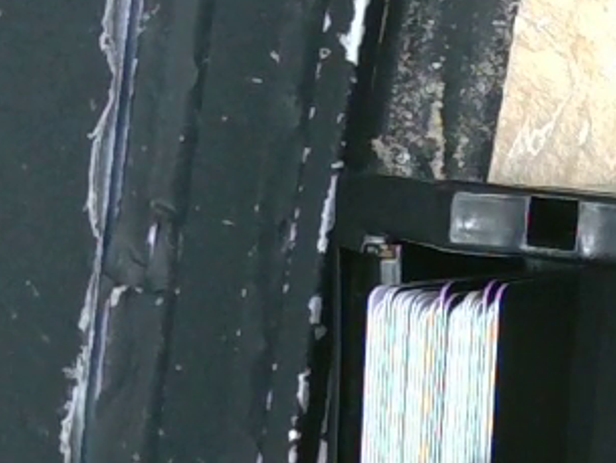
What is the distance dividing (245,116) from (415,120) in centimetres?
4.2

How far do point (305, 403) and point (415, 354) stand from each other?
0.260ft

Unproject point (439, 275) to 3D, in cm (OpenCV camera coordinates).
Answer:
(2.4, 0.8, 16.1)

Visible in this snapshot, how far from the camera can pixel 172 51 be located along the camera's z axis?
9.16 inches

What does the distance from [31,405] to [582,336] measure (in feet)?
0.511

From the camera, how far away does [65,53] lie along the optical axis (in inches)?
9.65

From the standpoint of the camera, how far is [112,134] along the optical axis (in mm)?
241

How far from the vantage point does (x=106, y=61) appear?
0.788ft

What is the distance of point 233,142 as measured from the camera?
9.00 inches

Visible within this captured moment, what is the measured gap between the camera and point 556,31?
0.631 feet

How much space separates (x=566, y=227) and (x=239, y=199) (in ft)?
0.397

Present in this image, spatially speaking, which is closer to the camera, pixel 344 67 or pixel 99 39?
pixel 344 67

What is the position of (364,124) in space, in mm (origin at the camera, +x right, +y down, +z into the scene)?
(15, -27, 224)

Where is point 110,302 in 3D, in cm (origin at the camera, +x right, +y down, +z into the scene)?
(-5.0, 1.9, 24.6)

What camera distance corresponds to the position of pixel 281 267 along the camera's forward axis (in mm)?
225

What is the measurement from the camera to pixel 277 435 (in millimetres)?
229

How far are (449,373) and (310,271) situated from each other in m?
0.077

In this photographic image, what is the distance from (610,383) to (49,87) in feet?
0.531

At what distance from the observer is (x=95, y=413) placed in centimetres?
25.0
